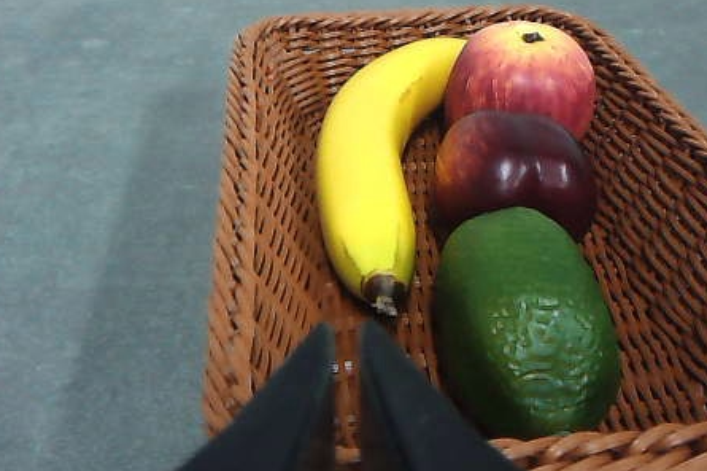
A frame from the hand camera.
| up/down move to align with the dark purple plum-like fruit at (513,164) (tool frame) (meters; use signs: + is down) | 0.02 |
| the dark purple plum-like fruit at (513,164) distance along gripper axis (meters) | 0.15 |
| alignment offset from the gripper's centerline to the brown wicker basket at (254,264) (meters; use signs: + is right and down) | -0.03, 0.04 |
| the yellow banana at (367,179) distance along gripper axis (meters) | 0.16 |
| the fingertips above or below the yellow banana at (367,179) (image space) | below |
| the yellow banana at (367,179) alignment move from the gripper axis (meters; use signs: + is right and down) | 0.01, 0.03 |
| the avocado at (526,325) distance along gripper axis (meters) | 0.08 |
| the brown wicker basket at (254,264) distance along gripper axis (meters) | 0.10 |
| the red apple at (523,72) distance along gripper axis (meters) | 0.20 |
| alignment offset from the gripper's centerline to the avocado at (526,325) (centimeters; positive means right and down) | 5, 5 |
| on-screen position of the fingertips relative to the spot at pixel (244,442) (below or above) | above |
